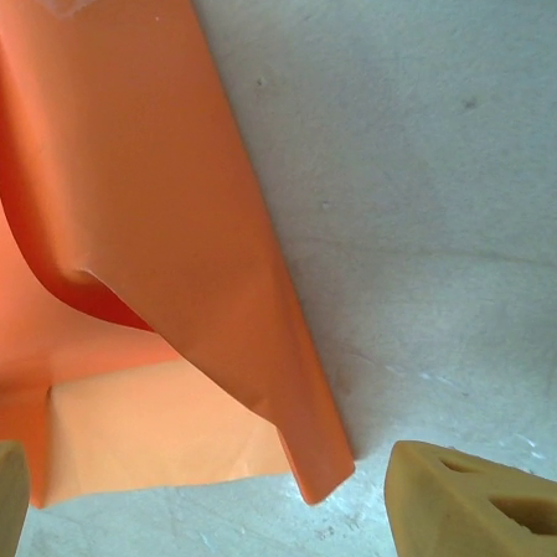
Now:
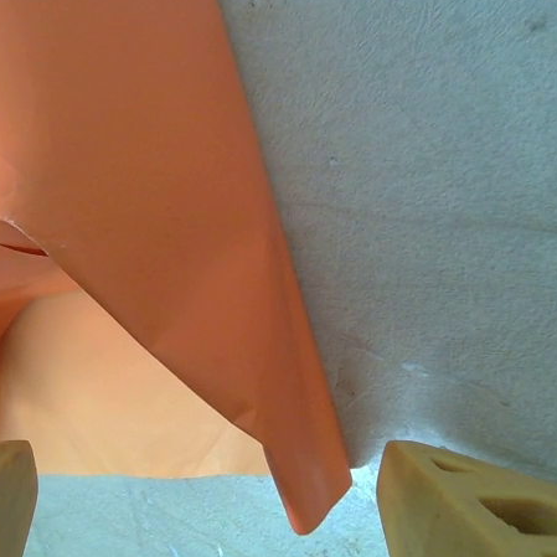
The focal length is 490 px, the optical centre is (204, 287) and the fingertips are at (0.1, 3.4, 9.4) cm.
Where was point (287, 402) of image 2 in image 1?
[293, 396]
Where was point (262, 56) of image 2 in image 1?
[267, 123]
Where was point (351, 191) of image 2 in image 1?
[340, 228]
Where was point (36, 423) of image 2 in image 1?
[88, 447]
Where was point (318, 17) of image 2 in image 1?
[310, 94]
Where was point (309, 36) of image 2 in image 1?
[304, 108]
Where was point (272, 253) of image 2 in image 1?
[278, 278]
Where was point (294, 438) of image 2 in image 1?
[299, 426]
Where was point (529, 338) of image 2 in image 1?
[479, 341]
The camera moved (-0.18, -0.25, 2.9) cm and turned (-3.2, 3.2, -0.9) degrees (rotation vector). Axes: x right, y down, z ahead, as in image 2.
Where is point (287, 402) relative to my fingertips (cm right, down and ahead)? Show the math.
Match in image 1: (293, 396)
Lens distortion: small
Corrected for the turn = (293, 396) rotated by (3.2, -3.2, 0.9) degrees = (263, 368)
Disparity in y = 368 − 402 = -34 px
Pixels from centre = 368 − 287 = 81 px
Depth = (focal length × move down − pixels from centre × move ahead) / disparity = (490 × (-0.25) − 81 × 2.9) / (-34) = (-122.5 − 234.9) / (-34) = -357.4 / (-34) = 10.5 cm
Right of the camera = (x − centre x) × depth / focal length = (287 − 204) × 10.5 / 490 = 1.8 cm
Down from the camera = (y − centre y) × depth / focal length = (402 − 287) × 10.5 / 490 = 2.5 cm
From the fingertips = (right, down, depth) − fingertips = (1.8, 2.5, 10.5) − (0.1, 3.4, 9.4) = (1.7, -0.9, 1.1) cm
Would the fingertips close on that exact spot? maybe
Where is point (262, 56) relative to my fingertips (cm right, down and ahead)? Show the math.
Match in image 1: (267, 123)
Lens distortion: small
Corrected for the turn = (267, 123) rotated by (3.2, -3.2, 0.9) degrees = (243, 94)
Disparity in y = 94 − 56 = 38 px
Pixels from centre = 94 − 287 = -193 px
Depth = (focal length × move down − pixels from centre × move ahead) / disparity = (490 × (-0.25) − (-193) × 2.9) / 38 = (-122.5 − (-559.7)) / 38 = 437.2 / 38 = 11.5 cm
Right of the camera = (x − centre x) × depth / focal length = (262 − 204) × 11.5 / 490 = 1.4 cm
Down from the camera = (y − centre y) × depth / focal length = (56 − 287) × 11.5 / 490 = -5.4 cm
From the fingertips = (right, down, depth) − fingertips = (1.4, -5.4, 11.5) − (0.1, 3.4, 9.4) = (1.3, -8.8, 2.1) cm
Would the fingertips close on that exact spot? no
